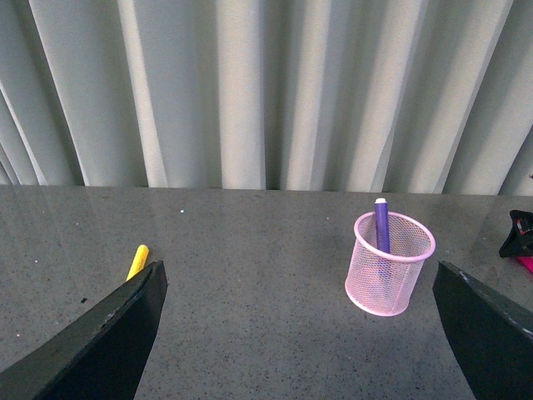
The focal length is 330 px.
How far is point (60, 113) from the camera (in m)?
0.601
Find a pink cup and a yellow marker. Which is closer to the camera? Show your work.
Pink cup: pixel (391, 265), depth ≈ 35.4 cm
Yellow marker: pixel (137, 261), depth ≈ 45.4 cm
Compare the depths: 35.4 < 45.4
Closer to the camera: pink cup
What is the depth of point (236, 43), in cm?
50.9
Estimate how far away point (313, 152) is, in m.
0.621
